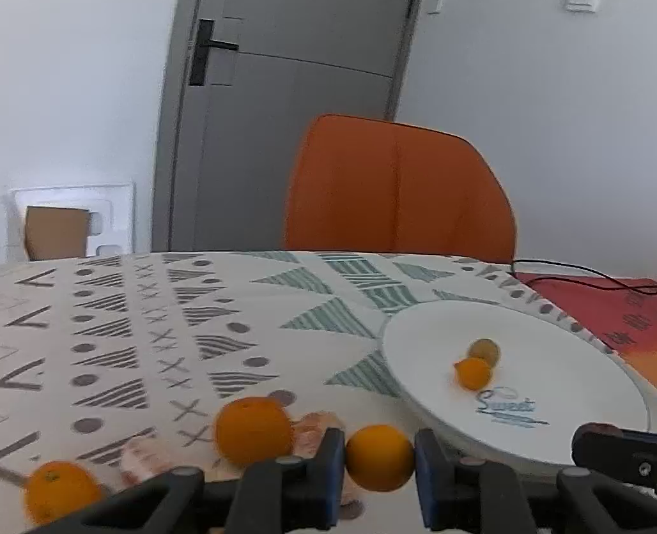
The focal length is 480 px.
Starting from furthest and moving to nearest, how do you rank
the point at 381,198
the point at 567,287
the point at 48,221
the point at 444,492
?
the point at 48,221, the point at 381,198, the point at 567,287, the point at 444,492

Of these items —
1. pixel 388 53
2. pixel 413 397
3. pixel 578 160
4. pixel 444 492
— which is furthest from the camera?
pixel 388 53

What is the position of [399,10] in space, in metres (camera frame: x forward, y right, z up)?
(1.628, 0.240, 0.996)

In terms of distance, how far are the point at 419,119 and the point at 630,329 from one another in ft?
4.194

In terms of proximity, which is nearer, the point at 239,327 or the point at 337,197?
the point at 239,327

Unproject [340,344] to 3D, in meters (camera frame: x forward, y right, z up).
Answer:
(0.368, 0.009, -0.060)

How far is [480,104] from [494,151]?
0.171m

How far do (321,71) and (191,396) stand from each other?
1.565 metres

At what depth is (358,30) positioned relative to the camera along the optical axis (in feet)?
5.279

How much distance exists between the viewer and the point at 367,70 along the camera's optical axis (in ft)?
5.533

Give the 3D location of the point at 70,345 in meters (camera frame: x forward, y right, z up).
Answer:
(0.310, -0.192, -0.051)

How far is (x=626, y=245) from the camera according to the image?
0.884 meters

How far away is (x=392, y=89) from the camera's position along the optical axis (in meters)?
1.749

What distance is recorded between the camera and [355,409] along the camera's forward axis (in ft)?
0.965

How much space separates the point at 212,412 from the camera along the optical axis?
0.268 metres

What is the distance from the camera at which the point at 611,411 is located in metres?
0.291

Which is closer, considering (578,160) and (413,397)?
(413,397)

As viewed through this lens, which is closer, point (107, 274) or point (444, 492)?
point (444, 492)

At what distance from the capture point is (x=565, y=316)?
45.7 cm

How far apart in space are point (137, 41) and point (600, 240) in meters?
1.485

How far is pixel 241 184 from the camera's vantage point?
5.510 ft

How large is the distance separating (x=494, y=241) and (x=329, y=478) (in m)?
0.833

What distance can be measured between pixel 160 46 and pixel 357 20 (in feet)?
2.305
